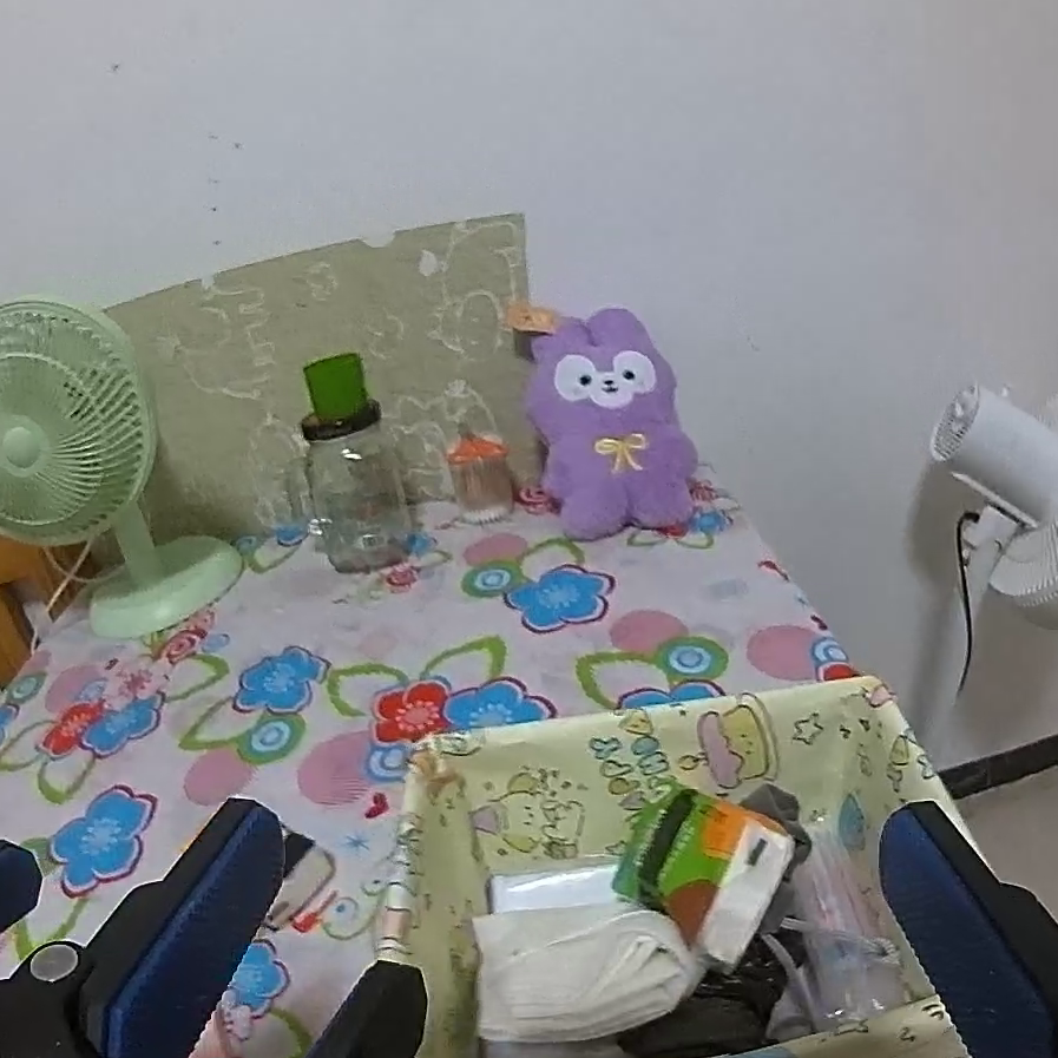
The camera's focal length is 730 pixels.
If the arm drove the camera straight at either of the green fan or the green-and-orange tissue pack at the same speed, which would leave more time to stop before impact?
the green fan
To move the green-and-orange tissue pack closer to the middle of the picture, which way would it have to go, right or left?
left
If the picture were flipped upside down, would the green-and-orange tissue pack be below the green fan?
no
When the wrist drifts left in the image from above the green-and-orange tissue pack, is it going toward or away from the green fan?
toward
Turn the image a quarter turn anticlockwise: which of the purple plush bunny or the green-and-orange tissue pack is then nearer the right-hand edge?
the green-and-orange tissue pack
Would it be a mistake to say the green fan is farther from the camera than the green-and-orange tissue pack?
no
